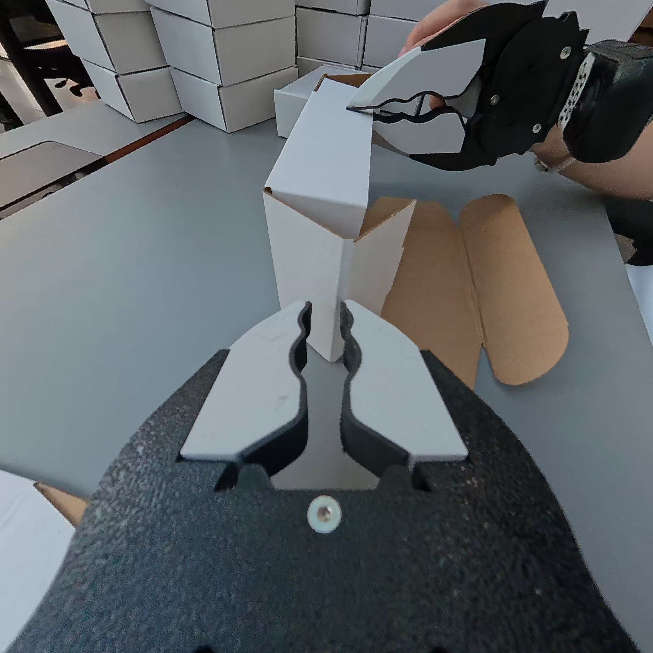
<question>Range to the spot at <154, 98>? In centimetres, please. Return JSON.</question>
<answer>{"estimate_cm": 39.9}</answer>
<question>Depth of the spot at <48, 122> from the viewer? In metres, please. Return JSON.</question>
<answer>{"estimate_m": 0.390}</answer>
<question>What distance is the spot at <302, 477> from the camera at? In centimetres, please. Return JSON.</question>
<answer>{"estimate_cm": 15.4}</answer>
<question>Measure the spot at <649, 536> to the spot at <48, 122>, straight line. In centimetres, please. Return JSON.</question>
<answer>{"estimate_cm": 73.7}</answer>
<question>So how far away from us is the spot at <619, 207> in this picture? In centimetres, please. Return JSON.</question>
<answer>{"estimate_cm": 37.9}</answer>
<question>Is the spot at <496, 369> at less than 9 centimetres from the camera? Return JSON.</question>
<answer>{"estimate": false}</answer>
